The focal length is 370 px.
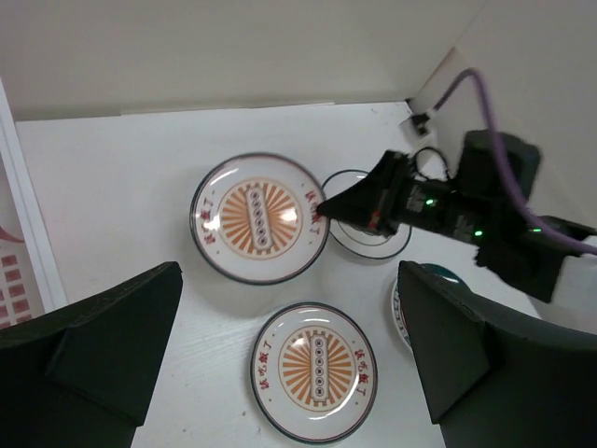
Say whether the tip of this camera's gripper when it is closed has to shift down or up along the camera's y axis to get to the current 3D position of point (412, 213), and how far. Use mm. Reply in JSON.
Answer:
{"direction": "up", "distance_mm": 34}

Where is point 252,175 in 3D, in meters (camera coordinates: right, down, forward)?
(-0.065, -0.073, 0.490)

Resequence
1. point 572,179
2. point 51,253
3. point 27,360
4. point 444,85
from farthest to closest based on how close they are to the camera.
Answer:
point 444,85 > point 572,179 > point 51,253 > point 27,360

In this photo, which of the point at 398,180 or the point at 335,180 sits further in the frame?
the point at 335,180

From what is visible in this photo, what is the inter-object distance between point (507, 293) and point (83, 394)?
2.426ft

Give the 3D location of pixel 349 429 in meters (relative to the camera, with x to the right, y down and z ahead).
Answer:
(0.061, 0.254, 0.460)

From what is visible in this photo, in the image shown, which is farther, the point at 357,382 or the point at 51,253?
the point at 357,382

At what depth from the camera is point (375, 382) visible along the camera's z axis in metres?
0.497

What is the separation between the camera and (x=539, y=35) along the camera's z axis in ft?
2.062

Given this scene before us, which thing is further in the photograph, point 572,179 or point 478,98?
point 478,98

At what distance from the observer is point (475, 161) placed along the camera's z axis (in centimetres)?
35.5

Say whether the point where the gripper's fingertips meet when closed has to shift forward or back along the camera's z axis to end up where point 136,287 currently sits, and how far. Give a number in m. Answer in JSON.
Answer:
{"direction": "back", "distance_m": 0.038}

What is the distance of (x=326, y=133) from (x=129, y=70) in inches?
14.15

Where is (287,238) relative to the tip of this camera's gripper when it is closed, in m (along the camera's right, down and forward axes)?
(-0.012, -0.004, 0.326)

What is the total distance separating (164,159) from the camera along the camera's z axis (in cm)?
57.8

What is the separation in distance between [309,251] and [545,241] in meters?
0.254

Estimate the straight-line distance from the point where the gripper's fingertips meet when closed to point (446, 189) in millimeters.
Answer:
299

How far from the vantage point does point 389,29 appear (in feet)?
2.166

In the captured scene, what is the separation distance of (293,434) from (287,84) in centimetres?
57.9

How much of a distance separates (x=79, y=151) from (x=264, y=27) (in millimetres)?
337

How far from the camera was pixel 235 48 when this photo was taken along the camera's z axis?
22.65 inches

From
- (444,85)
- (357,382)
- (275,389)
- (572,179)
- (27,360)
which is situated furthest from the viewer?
(444,85)

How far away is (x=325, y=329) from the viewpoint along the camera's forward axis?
52.3 centimetres

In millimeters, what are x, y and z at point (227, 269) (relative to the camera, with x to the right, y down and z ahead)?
(-89, 48, 440)

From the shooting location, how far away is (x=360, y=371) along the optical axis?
506mm

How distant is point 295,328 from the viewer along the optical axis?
1.669 feet

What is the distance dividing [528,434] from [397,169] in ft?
1.222
